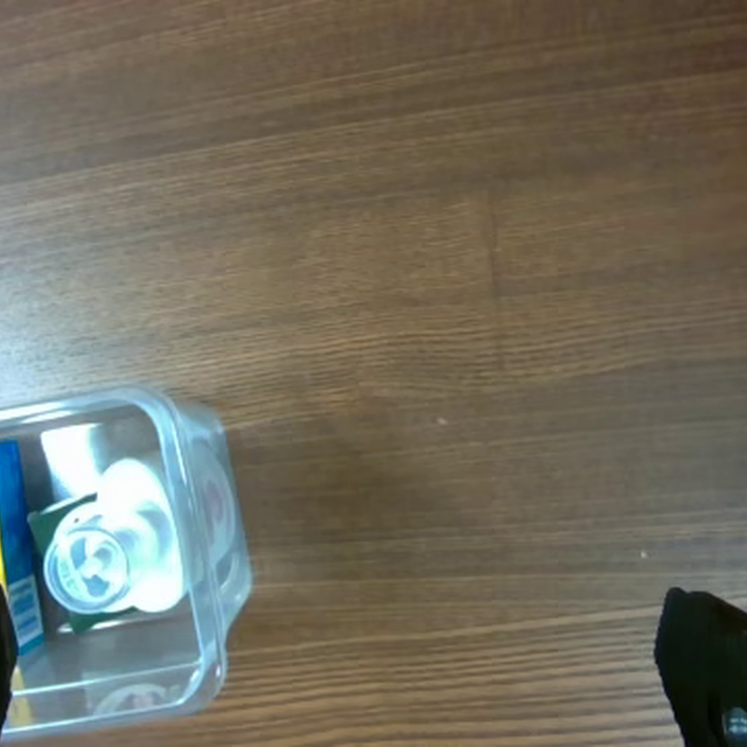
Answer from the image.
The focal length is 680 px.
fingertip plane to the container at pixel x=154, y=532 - 18.4 centimeters
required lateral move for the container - left
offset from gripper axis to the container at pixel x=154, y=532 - left 9.5 centimeters, down 12.9 centimeters
